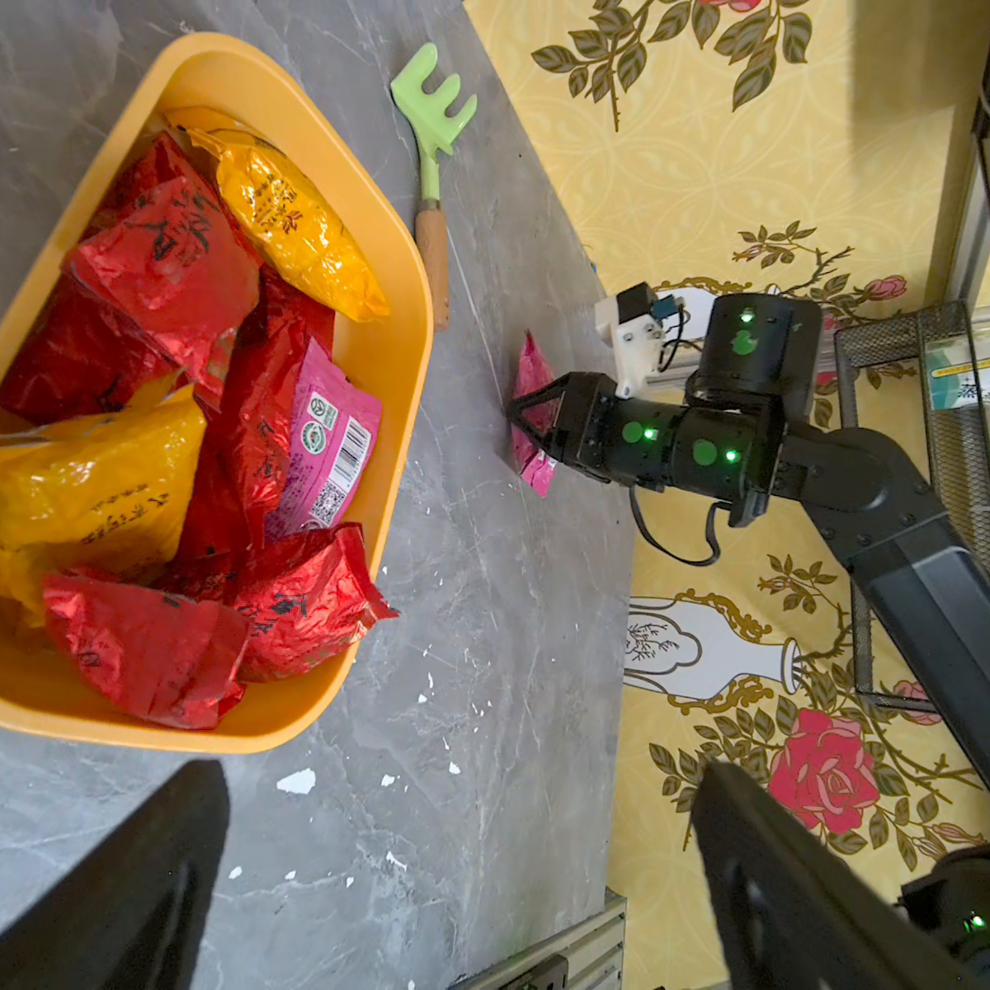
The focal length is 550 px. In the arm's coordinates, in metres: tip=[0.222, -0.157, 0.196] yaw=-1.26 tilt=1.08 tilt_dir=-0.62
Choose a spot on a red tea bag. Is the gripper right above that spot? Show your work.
Red tea bag: pixel (170, 266)
Spot straight below the gripper: (108, 685)
Error right in the picture ≈ 0.005 m
Error up in the picture ≈ 0.118 m
Picture right, in the arm's axes = (cos(yaw), sin(yaw)) = (cos(-1.26), sin(-1.26)) = (0.306, -0.952)
Picture up, in the arm's axes = (-sin(yaw), cos(yaw)) = (0.952, 0.306)
Move = error right · picture right + error up · picture up = 0.005 · (0.306, -0.952) + 0.118 · (0.952, 0.306) = (0.114, 0.031) m
Goal = tip + move = (0.222, -0.157) + (0.114, 0.031) = (0.336, -0.126) m
Distance to move = √(0.114² + 0.031²) = 0.118 m
Lined up (within 0.02 m)? 0.118 ≥ 0.02, so no
